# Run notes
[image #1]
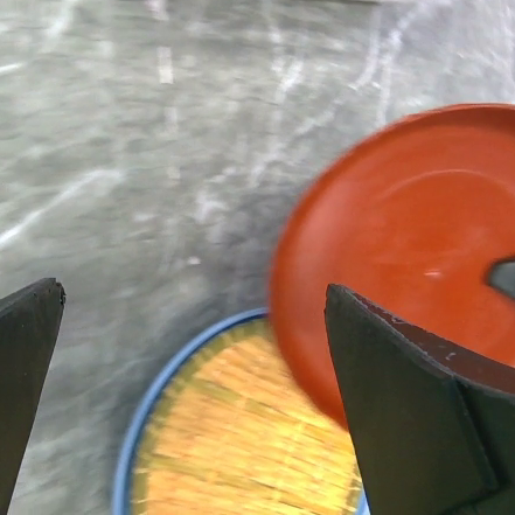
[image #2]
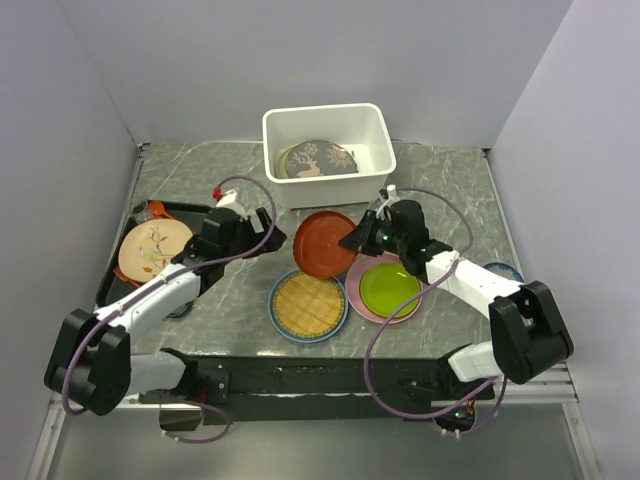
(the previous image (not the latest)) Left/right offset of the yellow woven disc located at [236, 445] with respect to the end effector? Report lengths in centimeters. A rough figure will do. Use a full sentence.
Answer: The TCP must translate sideways to align with the yellow woven disc located at [236, 445], by 2cm to the right.
